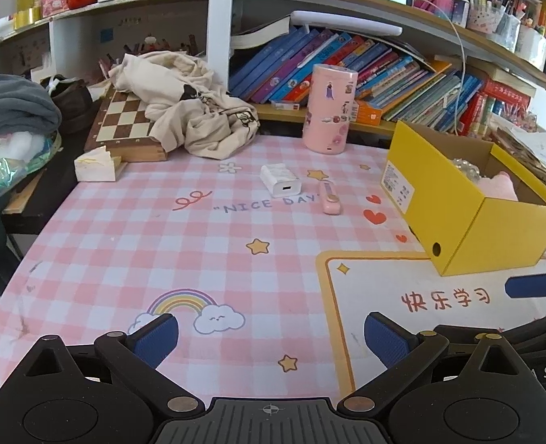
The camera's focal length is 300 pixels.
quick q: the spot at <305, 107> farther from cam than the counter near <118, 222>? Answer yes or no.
Yes
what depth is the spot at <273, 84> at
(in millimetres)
625 millimetres
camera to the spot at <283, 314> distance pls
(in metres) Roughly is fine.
0.27 metres
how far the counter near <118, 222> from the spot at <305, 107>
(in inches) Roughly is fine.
19 inches
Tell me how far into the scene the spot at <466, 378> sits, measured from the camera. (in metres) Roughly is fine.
0.06 metres
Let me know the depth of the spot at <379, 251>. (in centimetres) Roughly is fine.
35 centimetres
